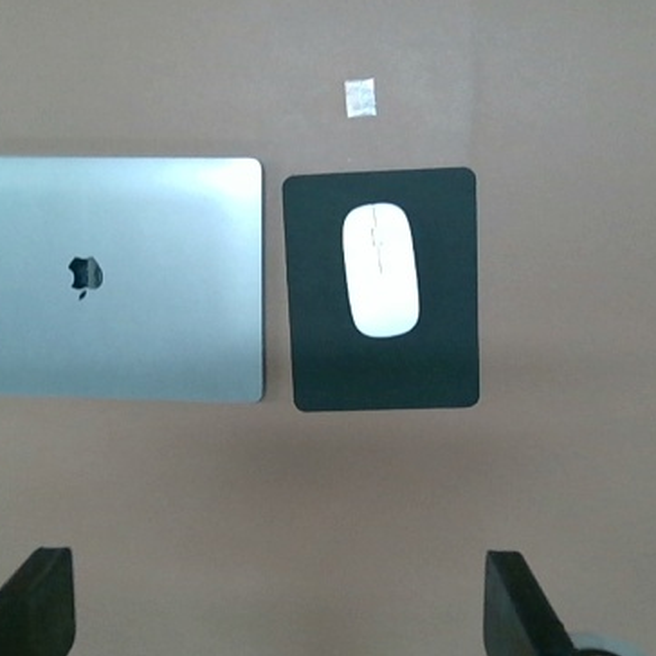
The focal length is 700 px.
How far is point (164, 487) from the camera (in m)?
0.639
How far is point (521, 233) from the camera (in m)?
0.588
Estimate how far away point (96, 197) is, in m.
0.593
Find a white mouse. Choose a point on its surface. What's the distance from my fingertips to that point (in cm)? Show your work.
Where the fingertips would meet: pixel (280, 567), depth ≈ 16.4 cm
White mouse: pixel (377, 231), depth ≈ 59.3 cm
Forward = object depth - fingertip depth = 59.3 - 16.4 = 42.9 cm
Right of the fingertips ≈ 5.5 cm
Down from the fingertips ≈ -12.3 cm
Straight-line distance = √(forward² + right² + down²) = √(42.9² + 5.5² + (-12.3)²) = 45.0 cm
